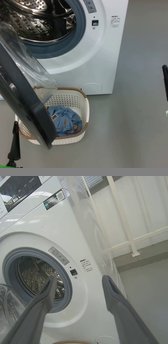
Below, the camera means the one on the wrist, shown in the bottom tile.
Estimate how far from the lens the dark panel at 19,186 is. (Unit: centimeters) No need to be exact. 32 centimeters
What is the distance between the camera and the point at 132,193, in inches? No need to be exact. 37 inches
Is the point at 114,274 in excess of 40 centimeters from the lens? yes
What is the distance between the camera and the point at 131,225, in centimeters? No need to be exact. 105 centimeters
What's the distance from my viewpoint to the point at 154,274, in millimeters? 890 millimeters
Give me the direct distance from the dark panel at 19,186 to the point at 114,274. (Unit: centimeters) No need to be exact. 51 centimeters
